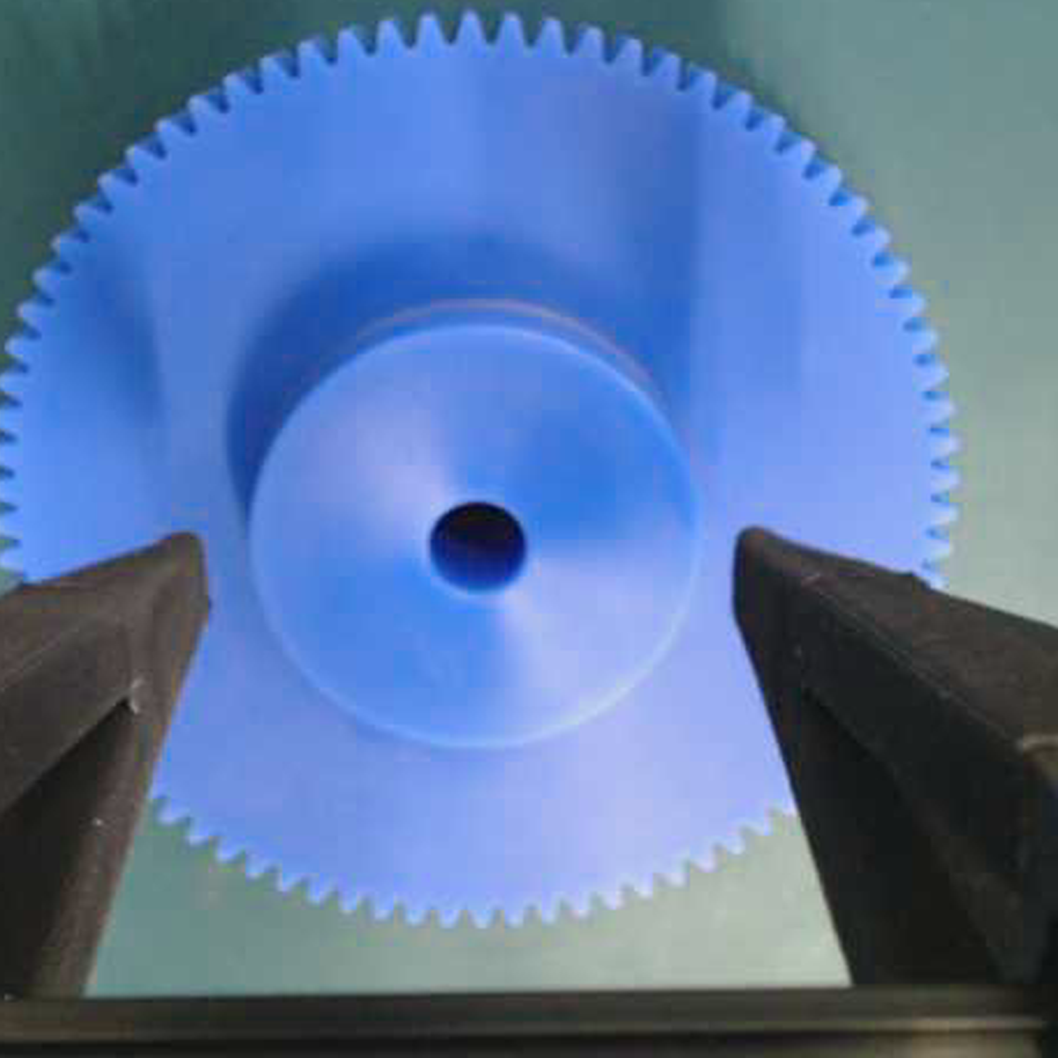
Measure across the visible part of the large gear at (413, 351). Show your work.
True size ~ 12.6 cm
Opposite edges: (236, 72), (732, 851)
Size in pixels = sqrt((732 - 236)**2 + (851 - 72)**2) = 924 px
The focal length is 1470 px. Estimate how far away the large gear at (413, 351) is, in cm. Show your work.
Distance = focal length * true size / size in pixels = 1470 * 12.6 / 924 = 20.0 cm
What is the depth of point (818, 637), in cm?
13.3
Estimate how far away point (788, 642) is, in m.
0.144
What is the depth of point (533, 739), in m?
0.195
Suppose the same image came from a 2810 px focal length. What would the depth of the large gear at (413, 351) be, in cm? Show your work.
Distance = focal length * true size / size in pixels = 2810 * 12.6 / 924 = 38.3 cm
